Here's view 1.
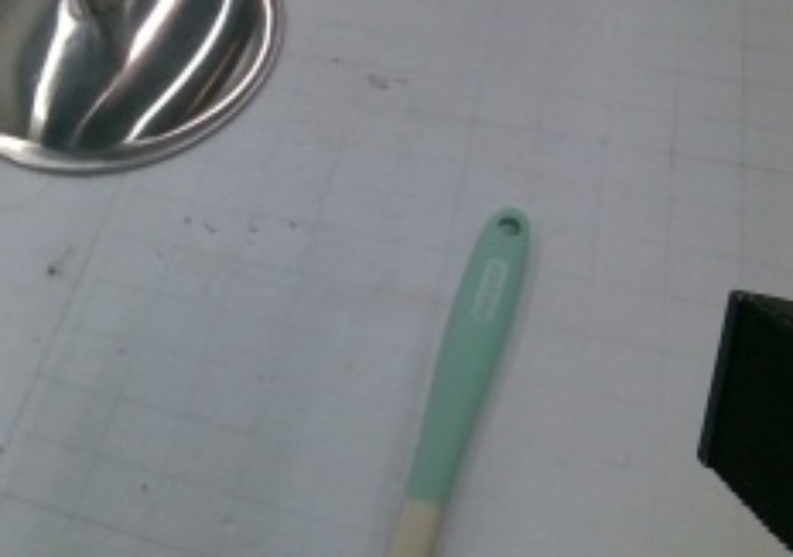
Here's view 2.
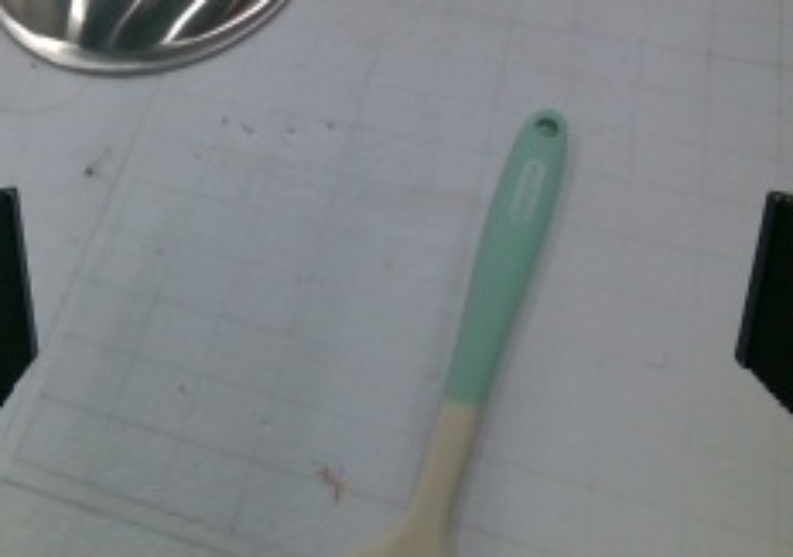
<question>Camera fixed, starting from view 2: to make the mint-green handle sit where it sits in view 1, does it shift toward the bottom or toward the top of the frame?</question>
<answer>Toward the bottom.</answer>
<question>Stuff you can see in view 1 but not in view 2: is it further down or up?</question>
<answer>Up.</answer>
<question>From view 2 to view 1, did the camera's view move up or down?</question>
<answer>Up.</answer>
